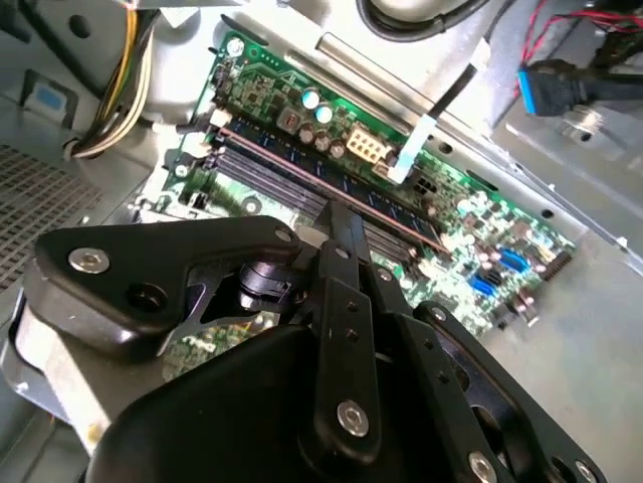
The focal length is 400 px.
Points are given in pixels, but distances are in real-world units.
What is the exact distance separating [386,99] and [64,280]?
7.51 inches

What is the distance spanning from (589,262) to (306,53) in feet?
0.694

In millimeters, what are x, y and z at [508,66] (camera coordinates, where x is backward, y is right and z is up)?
(-213, 102, 94)

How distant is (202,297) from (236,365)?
0.028m

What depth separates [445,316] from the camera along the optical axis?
0.119 m

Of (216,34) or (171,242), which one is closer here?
(171,242)

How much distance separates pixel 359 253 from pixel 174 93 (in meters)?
0.147

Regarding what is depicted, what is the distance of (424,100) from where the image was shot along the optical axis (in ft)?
0.722

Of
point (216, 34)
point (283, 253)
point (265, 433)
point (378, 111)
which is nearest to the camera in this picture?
point (265, 433)

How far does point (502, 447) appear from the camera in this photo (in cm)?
8.9

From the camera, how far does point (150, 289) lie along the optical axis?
0.072 meters

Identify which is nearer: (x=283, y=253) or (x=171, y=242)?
(x=171, y=242)

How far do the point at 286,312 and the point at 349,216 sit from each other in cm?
5.5

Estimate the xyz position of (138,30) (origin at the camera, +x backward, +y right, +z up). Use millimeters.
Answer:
(-187, -87, 100)

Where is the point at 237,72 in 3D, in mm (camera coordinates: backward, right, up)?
(-198, -41, 84)

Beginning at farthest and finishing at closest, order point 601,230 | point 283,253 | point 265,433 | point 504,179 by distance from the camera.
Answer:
point 504,179, point 601,230, point 283,253, point 265,433

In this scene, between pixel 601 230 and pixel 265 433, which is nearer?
pixel 265 433

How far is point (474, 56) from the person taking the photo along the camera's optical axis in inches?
7.35

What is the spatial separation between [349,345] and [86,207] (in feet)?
0.510

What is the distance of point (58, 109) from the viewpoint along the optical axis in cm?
21.4

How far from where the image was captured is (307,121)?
20.7 cm

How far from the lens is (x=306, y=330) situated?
88 mm

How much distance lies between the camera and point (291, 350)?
8.1 centimetres
